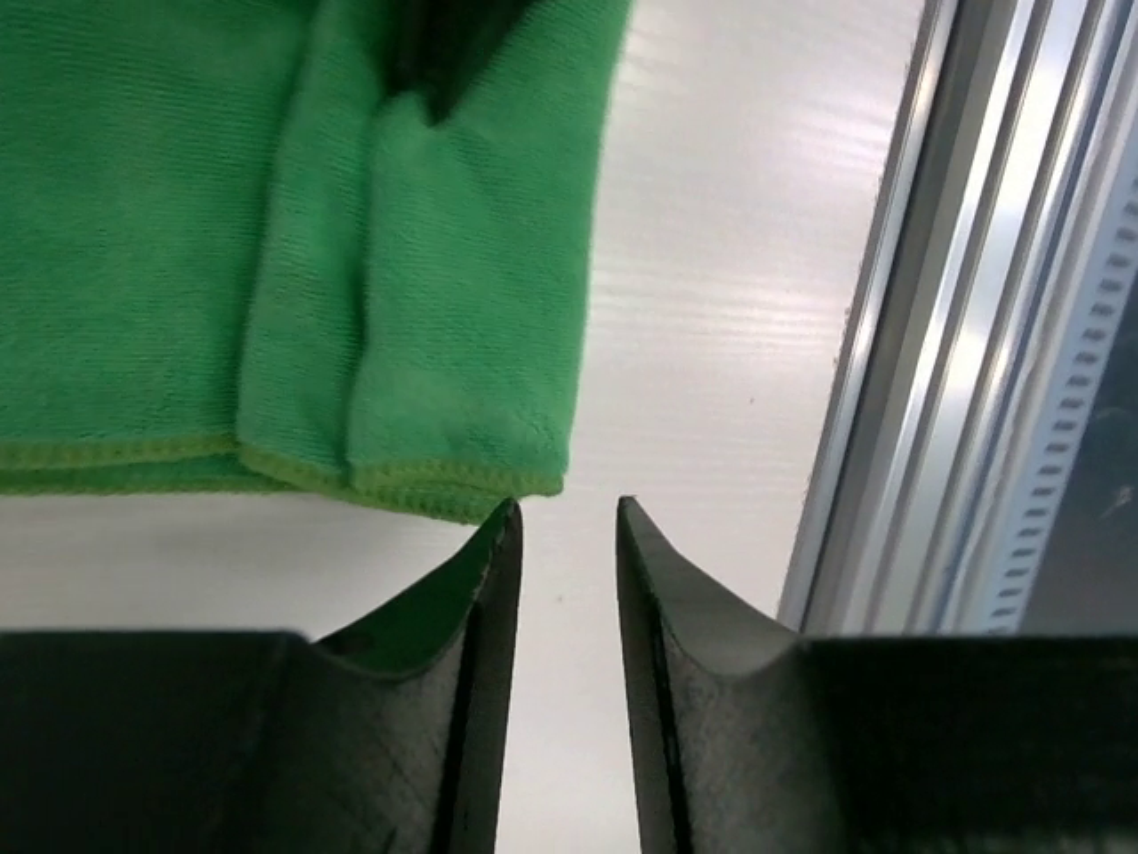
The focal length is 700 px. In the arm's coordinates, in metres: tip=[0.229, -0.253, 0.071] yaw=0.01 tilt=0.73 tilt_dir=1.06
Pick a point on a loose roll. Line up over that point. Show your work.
Loose roll: at (427, 338)
Spot straight below the gripper: (531, 485)
Offset right in the image ~ -0.021 m
Offset up in the image ~ 0.035 m
Image right, in the arm's axes = (cos(yaw), sin(yaw)) = (cos(0.01), sin(0.01)) = (1.000, 0.010)
Image up, in the arm's axes = (-sin(yaw), cos(yaw)) = (-0.010, 1.000)
Move = offset right * image right + offset up * image up = -0.021 * (1.000, 0.010) + 0.035 * (-0.010, 1.000) = (-0.021, 0.035) m
Goal = tip + move = (0.229, -0.253) + (-0.021, 0.035) = (0.208, -0.218) m
Distance to move = sqrt((-0.021)**2 + 0.035**2) = 0.041 m
Already lined up (within 0.02 m)? 0.041 >= 0.02, so no
